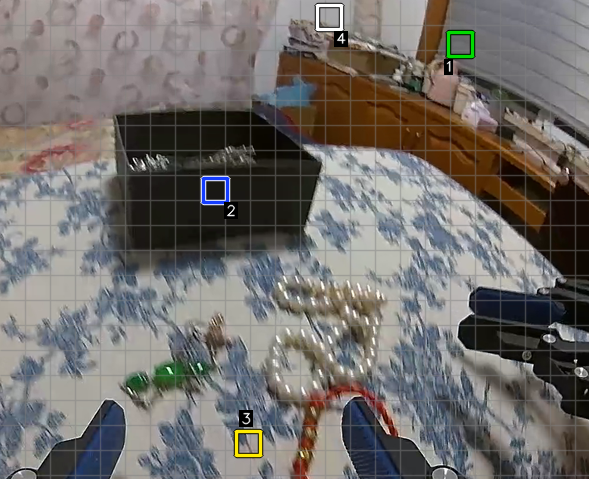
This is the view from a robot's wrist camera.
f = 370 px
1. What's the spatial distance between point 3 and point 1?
216.0 centimeters
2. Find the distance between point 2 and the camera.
22.0 centimeters
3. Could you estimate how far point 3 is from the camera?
13.5 centimeters
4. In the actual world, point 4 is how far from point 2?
249.1 centimeters
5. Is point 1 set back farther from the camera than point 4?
no
